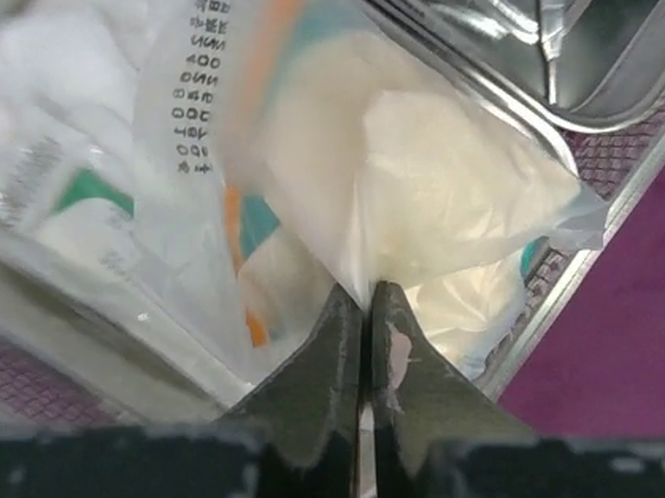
Which of the surface at (89, 294) and the surface at (532, 235) is at the greater distance from the camera?

the surface at (89, 294)

Taking depth into account, what's the distance between the surface at (576, 37) and the surface at (615, 259)?

around 9.2 cm

From this vantage point, how far off is the surface at (51, 95)?

around 25.2 cm

What is the depth value of the surface at (175, 371)?

around 26.7 cm

Are the camera and the surface at (615, 259) separated by more than 60 cm?

no

Determine whether the surface at (134, 256) is positioned at a distance of less than 60 cm from the camera.

yes

